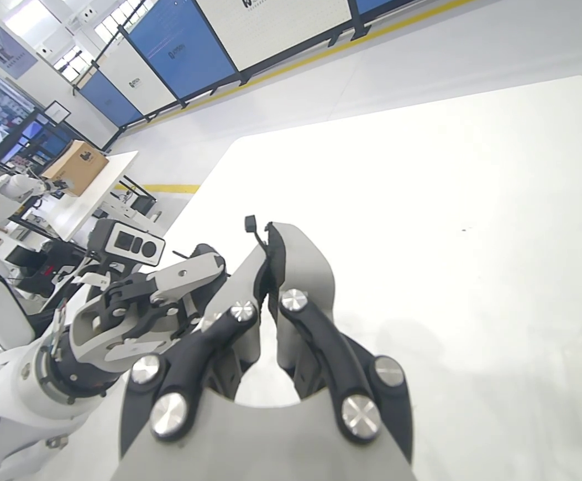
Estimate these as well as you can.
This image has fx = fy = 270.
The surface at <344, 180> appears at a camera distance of 39.5 cm.
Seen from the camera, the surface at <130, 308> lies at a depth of 16.2 cm.
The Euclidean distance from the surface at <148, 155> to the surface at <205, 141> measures 123.4 cm.
